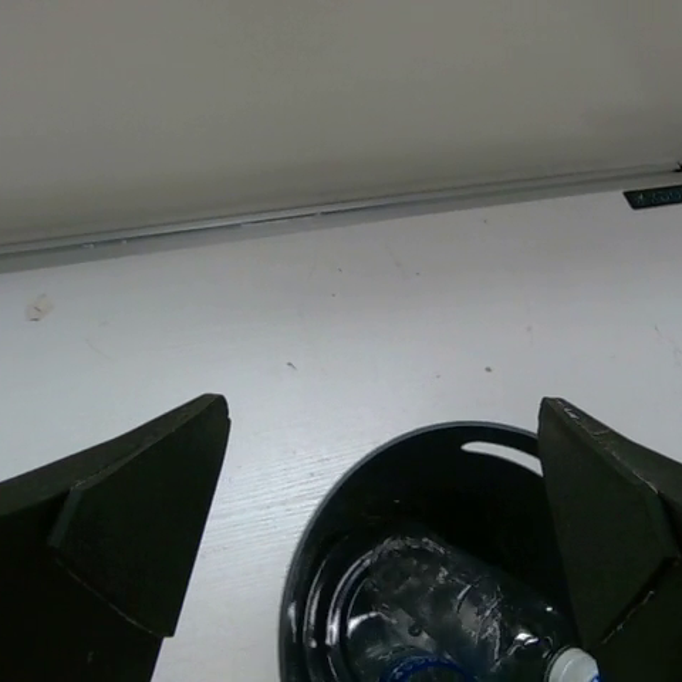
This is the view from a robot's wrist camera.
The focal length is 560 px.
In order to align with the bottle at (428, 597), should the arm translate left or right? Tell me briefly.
My answer: right.

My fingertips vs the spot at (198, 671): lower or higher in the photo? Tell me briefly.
In the photo, the fingertips appear higher than the spot at (198, 671).

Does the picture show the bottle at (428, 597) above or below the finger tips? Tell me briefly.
The bottle at (428, 597) appears below the finger tips in the picture.

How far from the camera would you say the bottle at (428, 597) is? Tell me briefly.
The camera is 43.2 centimeters from the bottle at (428, 597).

